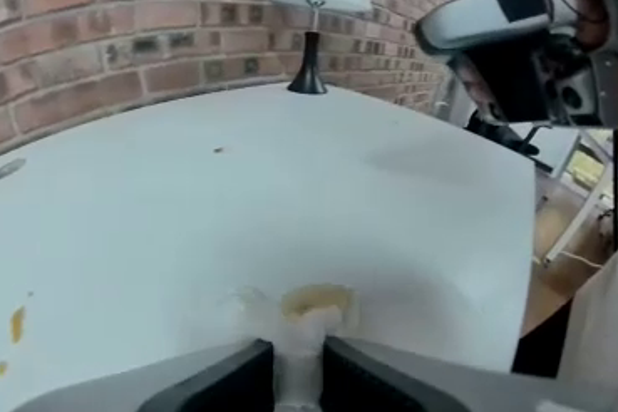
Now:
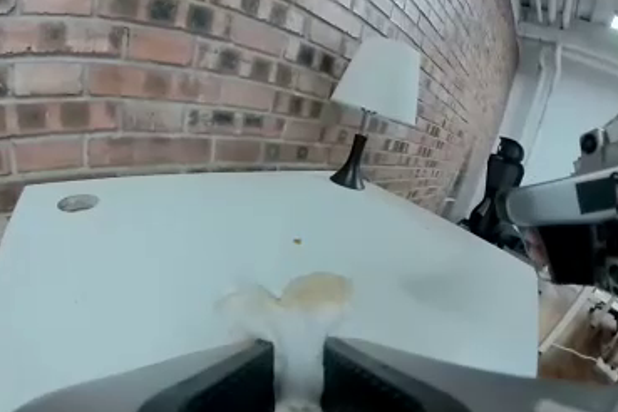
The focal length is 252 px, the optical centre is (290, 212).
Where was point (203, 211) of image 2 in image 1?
[124, 144]
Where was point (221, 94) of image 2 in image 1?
[136, 20]
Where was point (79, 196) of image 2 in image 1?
[10, 163]
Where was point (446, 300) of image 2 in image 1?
[404, 193]
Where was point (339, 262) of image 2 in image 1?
[264, 164]
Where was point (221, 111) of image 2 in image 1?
[141, 38]
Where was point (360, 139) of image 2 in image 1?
[313, 37]
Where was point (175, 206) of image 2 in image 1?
[97, 146]
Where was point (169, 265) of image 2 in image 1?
[73, 200]
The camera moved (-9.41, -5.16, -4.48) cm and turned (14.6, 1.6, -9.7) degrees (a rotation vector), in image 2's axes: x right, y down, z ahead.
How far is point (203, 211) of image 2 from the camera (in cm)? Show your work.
Match in image 1: (124, 144)
Lens distortion: too large to triangulate
Depth ≈ 36.0 cm
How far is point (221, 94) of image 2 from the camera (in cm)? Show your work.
Match in image 1: (136, 20)
Lens distortion: too large to triangulate
Depth ≈ 46.7 cm
